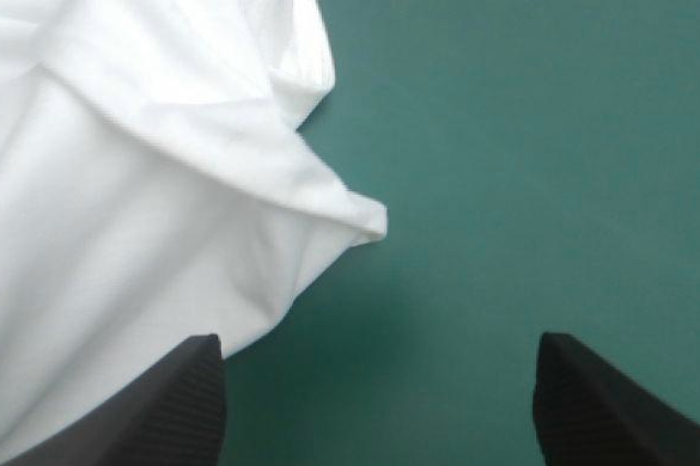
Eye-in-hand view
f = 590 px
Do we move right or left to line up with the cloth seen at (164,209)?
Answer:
Left.
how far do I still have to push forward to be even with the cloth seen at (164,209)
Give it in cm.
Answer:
5.8 cm.
